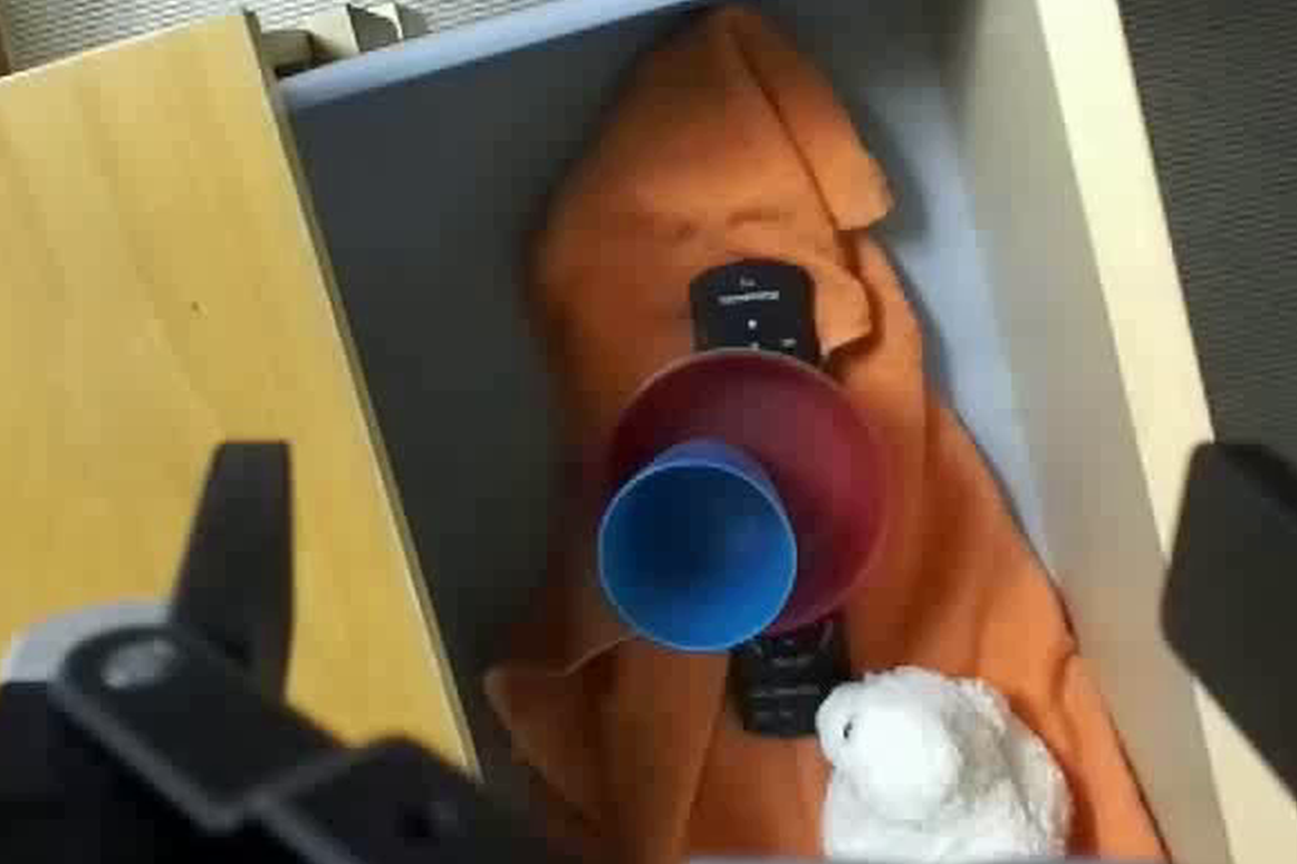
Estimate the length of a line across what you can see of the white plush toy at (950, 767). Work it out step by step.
Actual size ≈ 10.4 cm
Edges: (826, 772), (1054, 763)
Size in pixels = √((1054 − 826)² + (772 − 763)²) = 228 px
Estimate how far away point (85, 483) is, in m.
0.555
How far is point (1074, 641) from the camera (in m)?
0.752
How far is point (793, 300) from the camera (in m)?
0.712
